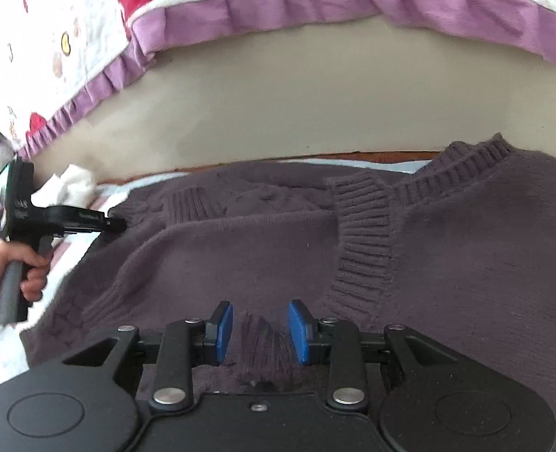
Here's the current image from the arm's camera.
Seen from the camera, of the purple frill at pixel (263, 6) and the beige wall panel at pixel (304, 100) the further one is the beige wall panel.
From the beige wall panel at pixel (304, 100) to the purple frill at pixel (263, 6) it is 12.0 cm.
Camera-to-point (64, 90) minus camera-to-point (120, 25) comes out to 11.7 cm.
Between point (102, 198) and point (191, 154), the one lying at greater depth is point (102, 198).
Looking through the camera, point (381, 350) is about 8.6 cm away.
